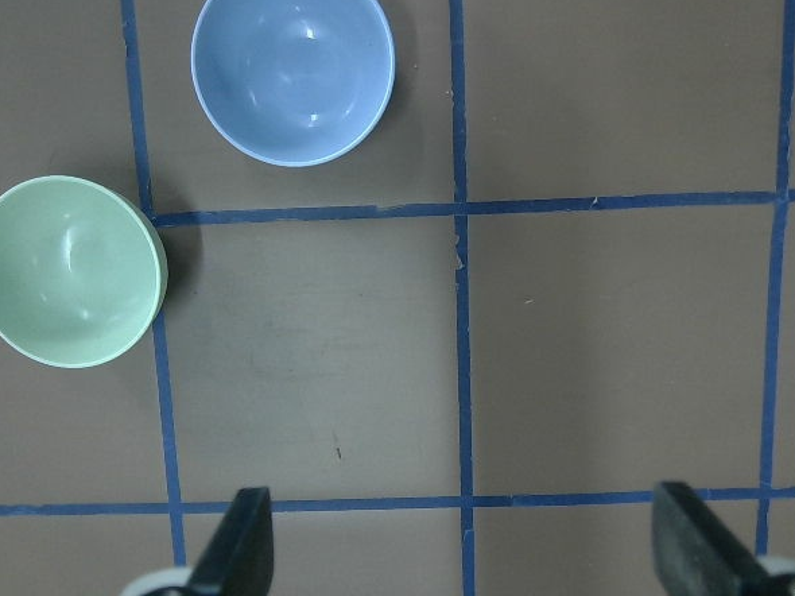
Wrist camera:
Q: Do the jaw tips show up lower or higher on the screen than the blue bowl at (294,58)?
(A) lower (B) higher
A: A
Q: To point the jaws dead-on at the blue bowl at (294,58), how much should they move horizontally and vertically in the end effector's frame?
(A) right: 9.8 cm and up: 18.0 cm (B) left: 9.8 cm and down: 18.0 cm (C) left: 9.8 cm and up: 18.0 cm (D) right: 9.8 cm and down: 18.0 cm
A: C
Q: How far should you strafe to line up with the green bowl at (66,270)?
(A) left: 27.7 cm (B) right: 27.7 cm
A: A
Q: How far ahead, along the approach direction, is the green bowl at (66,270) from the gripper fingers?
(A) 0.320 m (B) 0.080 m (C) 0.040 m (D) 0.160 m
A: A
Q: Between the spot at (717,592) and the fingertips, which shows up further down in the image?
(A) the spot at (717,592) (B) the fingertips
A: A
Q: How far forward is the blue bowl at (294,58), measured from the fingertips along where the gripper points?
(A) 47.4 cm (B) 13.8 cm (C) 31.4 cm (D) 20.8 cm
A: C
